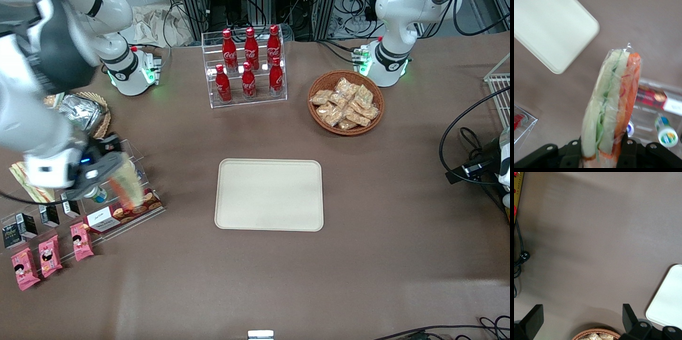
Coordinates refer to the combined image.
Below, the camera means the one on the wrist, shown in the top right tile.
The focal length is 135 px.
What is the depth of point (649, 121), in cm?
54.7
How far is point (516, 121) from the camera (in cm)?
55.2
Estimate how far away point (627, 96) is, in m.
0.133
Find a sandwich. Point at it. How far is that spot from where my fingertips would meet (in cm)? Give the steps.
Where the fingertips would meet: at (606, 130), depth ≈ 15.5 cm
Sandwich: at (610, 105), depth ≈ 12.6 cm
Forward = object depth − fingertip depth = 12.6 − 15.5 = -2.9 cm
Right of the fingertips ≈ 0.6 cm
Down from the fingertips ≈ -3.4 cm
Distance = √(forward² + right² + down²) = √((-2.9)² + 0.6² + (-3.4)²) = 4.5 cm
